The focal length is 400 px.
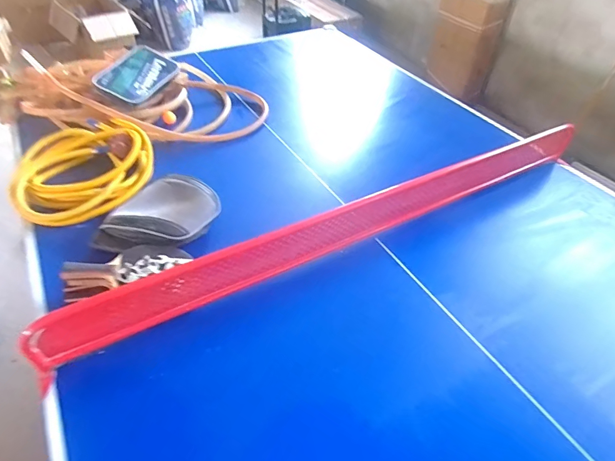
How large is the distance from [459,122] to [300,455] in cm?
112.7

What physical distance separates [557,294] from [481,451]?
1.379 feet

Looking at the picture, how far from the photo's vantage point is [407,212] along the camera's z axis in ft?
3.439

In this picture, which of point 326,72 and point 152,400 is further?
point 326,72

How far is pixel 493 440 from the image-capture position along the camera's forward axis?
0.737 m

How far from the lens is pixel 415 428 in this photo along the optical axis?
790 millimetres

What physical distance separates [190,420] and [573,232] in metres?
1.078

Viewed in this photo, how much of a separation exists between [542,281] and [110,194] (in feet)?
3.655

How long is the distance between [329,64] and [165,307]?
186.7 centimetres

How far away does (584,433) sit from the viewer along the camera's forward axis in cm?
74.2

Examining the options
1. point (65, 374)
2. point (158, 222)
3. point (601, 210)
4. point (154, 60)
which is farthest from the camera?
point (154, 60)

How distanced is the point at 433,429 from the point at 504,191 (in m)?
0.878

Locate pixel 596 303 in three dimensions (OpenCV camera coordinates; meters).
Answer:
(0.667, 0.169, 0.924)

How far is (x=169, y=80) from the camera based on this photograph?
57.86 inches

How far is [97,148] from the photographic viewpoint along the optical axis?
1198mm

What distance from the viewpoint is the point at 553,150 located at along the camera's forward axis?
1281 millimetres

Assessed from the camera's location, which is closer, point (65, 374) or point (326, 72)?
point (65, 374)

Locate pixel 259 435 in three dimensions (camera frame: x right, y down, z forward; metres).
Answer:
(-0.102, 0.432, 0.843)

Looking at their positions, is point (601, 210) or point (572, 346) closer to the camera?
point (572, 346)

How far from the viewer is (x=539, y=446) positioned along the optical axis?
713mm

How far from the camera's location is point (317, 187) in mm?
1367

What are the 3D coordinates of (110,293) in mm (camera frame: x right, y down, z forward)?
(-343, 111, 699)

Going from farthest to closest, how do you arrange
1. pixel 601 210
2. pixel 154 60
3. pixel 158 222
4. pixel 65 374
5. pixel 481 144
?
pixel 154 60
pixel 481 144
pixel 601 210
pixel 158 222
pixel 65 374
